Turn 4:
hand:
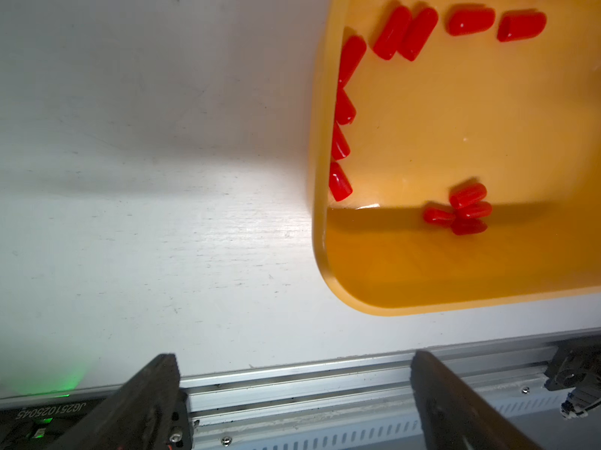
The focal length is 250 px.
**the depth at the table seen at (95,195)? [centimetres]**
14.7 cm.

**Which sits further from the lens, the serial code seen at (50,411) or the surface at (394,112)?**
The serial code seen at (50,411).

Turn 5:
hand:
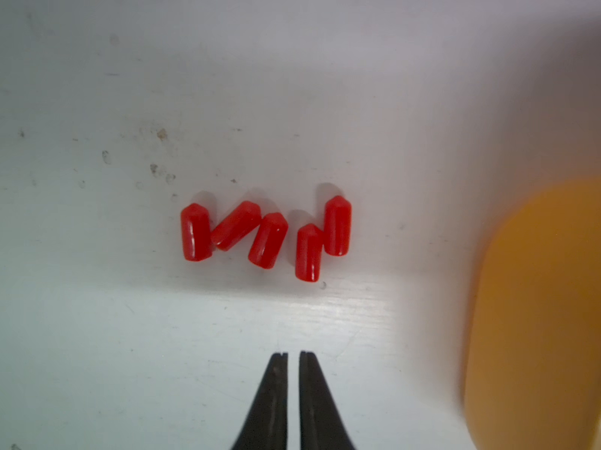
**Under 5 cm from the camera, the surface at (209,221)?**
No.

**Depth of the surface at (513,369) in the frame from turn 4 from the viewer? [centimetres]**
30.2 cm.

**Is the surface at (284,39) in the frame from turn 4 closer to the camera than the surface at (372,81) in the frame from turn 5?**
No.

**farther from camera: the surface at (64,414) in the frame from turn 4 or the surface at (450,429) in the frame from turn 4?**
The surface at (64,414) in the frame from turn 4.

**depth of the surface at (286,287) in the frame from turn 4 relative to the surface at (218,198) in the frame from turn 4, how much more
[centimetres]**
3.6 cm.

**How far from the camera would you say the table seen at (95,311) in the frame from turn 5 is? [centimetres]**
12.6 cm.

